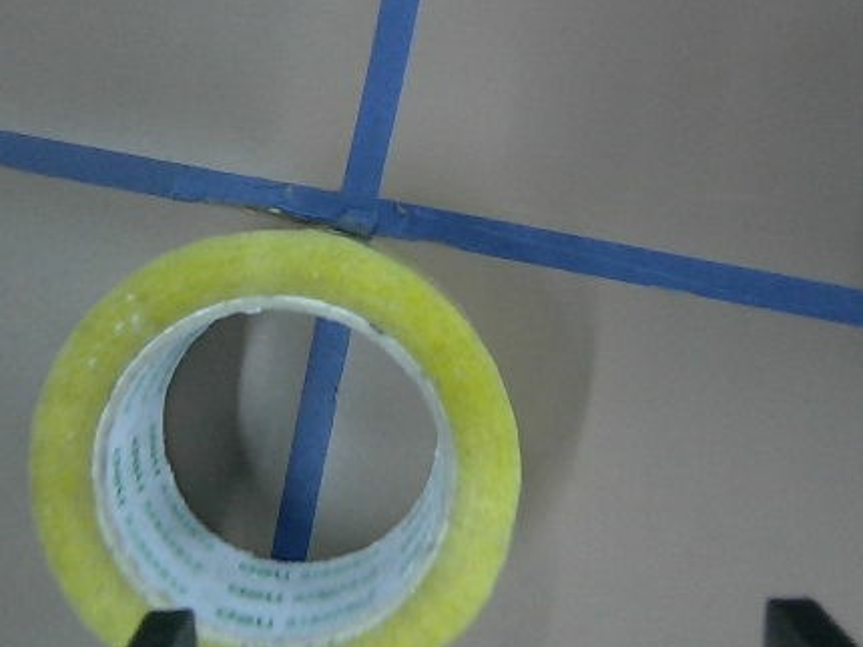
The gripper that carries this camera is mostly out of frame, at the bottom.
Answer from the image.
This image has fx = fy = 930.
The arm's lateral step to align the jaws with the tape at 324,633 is 0.031 metres left.
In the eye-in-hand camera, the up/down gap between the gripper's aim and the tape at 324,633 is 0.030 metres down.
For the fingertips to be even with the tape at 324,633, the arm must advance 0.057 metres.
